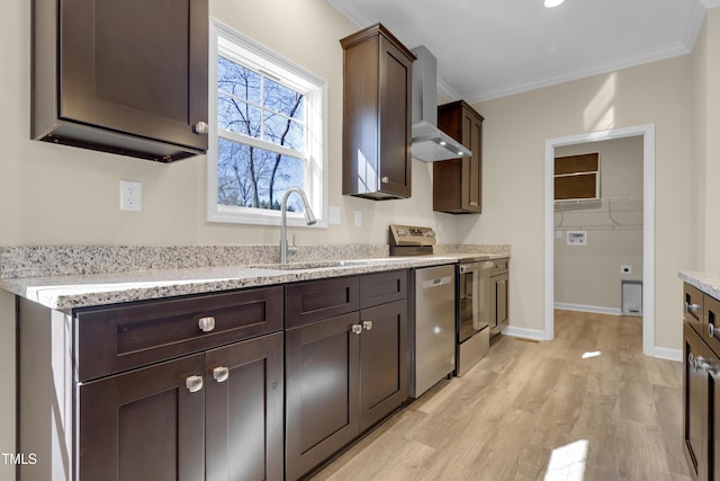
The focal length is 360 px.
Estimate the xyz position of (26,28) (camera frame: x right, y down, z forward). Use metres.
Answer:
(-1.13, -0.72, 1.22)

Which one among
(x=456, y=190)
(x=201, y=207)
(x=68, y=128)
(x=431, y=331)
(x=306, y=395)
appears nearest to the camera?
(x=68, y=128)

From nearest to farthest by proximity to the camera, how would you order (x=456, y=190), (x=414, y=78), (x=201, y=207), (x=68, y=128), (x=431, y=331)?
(x=68, y=128)
(x=201, y=207)
(x=431, y=331)
(x=414, y=78)
(x=456, y=190)

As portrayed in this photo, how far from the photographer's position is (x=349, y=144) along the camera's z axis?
8.39 feet

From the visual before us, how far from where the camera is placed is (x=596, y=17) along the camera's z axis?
2787mm

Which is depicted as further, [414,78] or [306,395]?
[414,78]

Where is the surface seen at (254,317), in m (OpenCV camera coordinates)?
(-0.36, 0.26, 1.23)

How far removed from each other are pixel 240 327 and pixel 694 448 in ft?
5.77

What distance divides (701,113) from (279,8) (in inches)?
125

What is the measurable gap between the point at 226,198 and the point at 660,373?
11.3 ft

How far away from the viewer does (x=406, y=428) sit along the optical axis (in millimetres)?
1979

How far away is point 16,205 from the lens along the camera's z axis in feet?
3.92

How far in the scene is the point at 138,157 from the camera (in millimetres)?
1482

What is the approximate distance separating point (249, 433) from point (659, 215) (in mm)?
3790

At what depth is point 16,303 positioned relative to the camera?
1178 millimetres

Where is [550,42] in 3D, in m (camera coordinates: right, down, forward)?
(1.65, -1.71, 3.12)

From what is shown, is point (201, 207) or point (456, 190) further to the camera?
point (456, 190)

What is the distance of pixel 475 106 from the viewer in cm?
431

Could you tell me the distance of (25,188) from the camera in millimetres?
1219

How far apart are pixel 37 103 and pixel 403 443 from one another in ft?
6.78

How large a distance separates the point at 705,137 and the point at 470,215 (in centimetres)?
215

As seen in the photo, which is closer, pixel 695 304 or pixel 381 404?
pixel 695 304

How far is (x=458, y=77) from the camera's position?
149 inches
